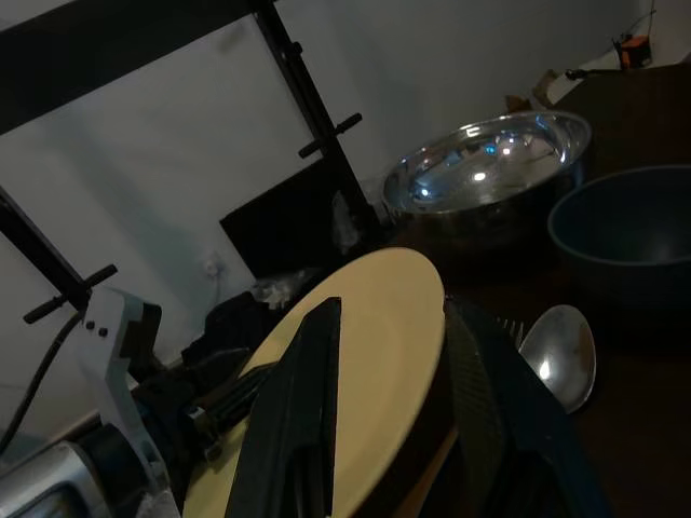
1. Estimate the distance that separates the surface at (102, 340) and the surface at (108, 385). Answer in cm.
Close to 2.6 cm.
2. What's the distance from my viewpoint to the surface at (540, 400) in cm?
Estimated at 7.2 cm.
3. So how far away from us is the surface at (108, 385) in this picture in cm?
Looks like 24.4 cm.
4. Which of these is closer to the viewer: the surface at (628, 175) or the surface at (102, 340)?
Looks like the surface at (102, 340).
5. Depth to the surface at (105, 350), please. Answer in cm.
Close to 24.3 cm.
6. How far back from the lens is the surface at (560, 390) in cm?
Around 24.6 cm.
